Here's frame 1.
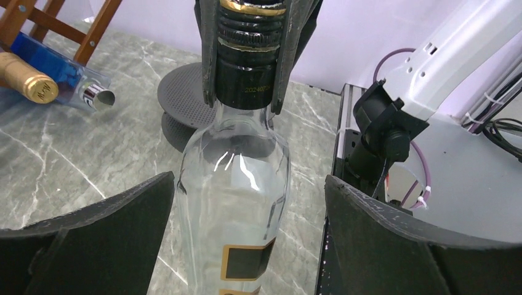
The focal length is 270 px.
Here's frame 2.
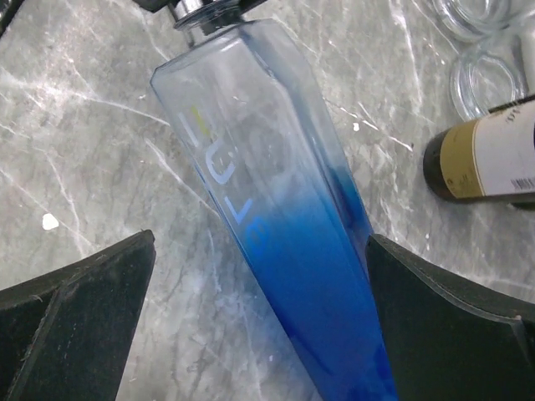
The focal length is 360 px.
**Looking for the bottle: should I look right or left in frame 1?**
left

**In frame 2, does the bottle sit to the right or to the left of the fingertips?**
right

